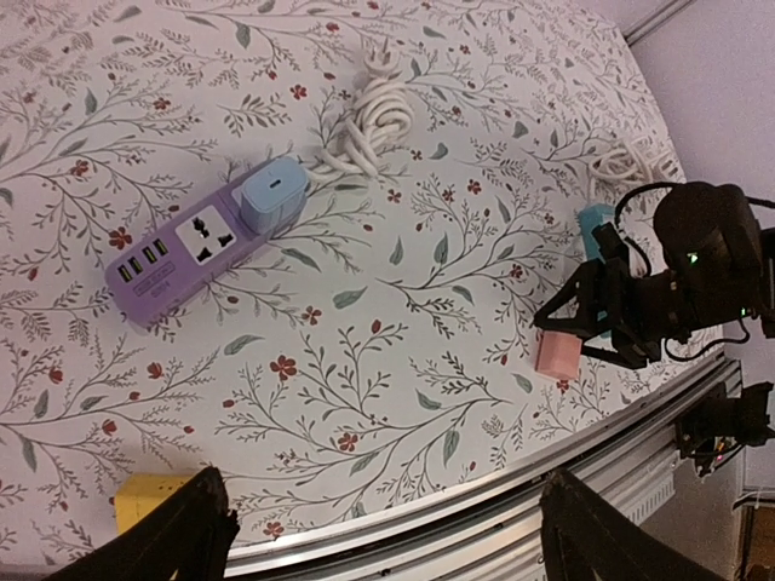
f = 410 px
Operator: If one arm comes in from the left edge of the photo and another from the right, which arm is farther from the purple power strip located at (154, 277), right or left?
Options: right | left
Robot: right
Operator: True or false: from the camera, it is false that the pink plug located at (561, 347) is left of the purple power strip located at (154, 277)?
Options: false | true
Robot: true
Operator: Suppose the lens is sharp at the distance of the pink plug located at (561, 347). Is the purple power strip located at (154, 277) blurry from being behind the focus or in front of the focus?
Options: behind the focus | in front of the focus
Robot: in front of the focus
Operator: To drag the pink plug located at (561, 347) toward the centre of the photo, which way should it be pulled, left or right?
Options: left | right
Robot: left
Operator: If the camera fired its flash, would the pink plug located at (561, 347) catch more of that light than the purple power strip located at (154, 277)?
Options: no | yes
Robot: no
